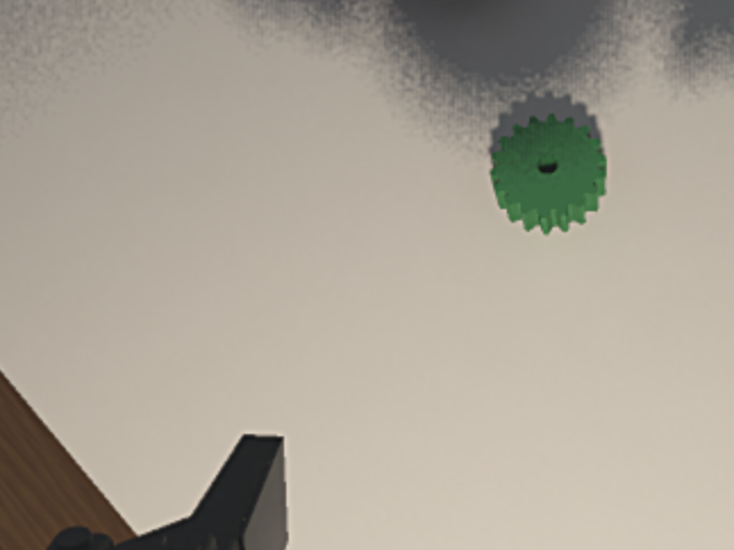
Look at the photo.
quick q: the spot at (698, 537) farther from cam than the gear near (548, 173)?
No
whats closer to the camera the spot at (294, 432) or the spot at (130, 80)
spot at (294, 432)
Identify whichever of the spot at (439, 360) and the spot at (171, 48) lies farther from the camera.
spot at (171, 48)
